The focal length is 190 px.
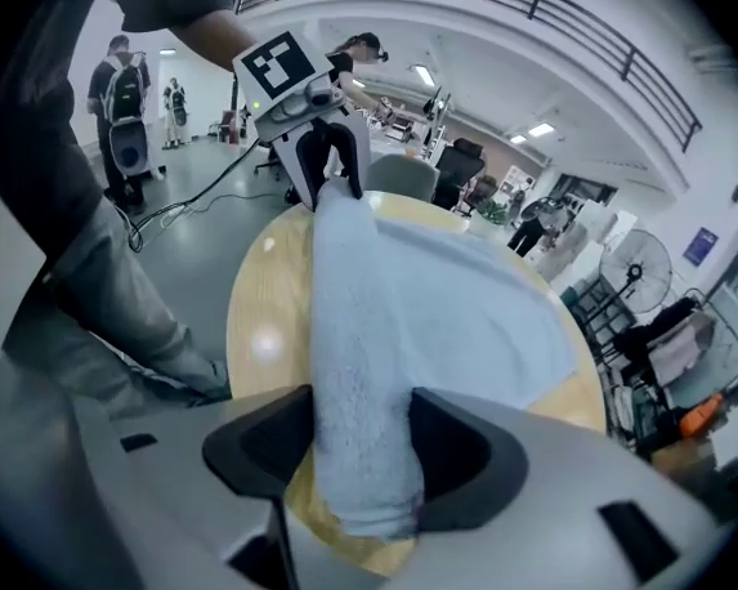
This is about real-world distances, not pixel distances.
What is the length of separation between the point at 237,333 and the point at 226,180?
283.4 cm

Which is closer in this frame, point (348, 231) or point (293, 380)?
point (293, 380)

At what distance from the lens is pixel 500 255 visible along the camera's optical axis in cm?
36.9

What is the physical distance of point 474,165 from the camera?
1688 millimetres

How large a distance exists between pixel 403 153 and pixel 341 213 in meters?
0.770

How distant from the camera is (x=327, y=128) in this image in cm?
18.2

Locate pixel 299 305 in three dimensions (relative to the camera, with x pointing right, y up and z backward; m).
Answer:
(-0.056, -0.009, -0.150)

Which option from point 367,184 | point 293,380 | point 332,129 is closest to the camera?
point 293,380

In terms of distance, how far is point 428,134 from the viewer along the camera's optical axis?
2.084 metres

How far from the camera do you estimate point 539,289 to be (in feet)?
1.113

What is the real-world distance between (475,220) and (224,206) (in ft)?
7.045

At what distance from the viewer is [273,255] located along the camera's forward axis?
177 millimetres

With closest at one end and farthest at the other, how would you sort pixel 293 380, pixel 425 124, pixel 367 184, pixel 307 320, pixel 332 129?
pixel 293 380
pixel 307 320
pixel 332 129
pixel 367 184
pixel 425 124

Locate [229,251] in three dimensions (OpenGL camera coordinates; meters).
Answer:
(-1.043, 0.325, -1.253)

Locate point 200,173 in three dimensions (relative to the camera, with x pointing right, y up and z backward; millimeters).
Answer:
(-2318, 1689, -1891)

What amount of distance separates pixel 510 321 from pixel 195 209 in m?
2.376

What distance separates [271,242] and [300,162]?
0.315ft

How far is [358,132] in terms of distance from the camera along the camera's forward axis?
0.614ft

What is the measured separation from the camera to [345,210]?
20.5 centimetres

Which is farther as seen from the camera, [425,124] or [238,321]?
[425,124]

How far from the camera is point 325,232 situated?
0.183 m

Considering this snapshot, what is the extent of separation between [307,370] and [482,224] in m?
0.432

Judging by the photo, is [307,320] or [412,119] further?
[412,119]
